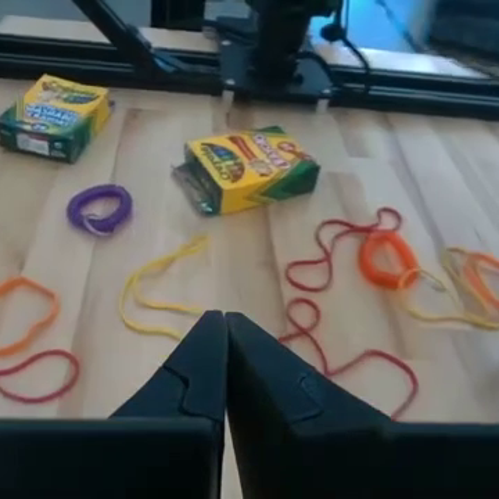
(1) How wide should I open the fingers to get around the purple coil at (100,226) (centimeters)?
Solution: 5.0
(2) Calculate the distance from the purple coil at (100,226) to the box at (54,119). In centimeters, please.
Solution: 13.2
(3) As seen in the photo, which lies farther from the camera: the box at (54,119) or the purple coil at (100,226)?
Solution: box
